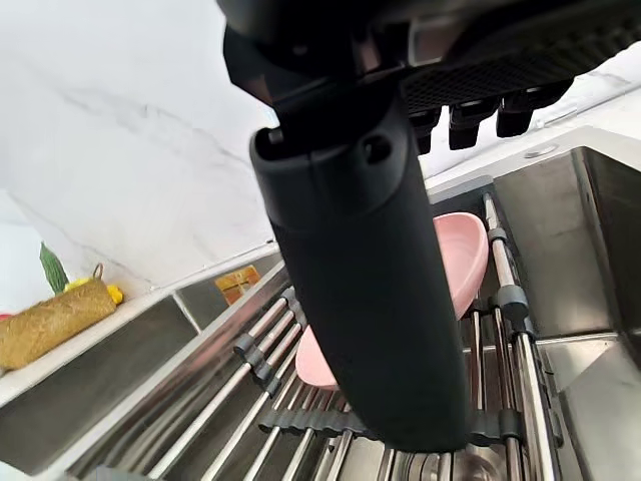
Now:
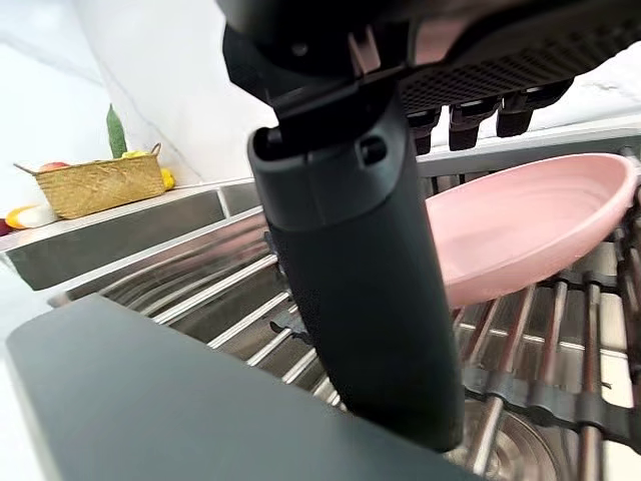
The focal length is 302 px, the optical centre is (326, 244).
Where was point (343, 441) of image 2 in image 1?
out of view
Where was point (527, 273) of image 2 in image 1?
hidden
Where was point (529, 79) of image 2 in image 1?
on the gripper
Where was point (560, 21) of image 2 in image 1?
on the gripper
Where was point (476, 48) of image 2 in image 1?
on the gripper
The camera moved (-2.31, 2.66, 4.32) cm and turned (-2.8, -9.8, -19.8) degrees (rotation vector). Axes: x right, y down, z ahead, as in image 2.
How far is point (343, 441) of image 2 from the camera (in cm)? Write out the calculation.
Same point in image 1: out of view, so can't triangulate
Estimated depth ≈ 5.6 cm
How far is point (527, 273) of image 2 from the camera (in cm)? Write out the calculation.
Same point in image 1: hidden, so can't triangulate
Estimated depth ≈ 12.7 cm
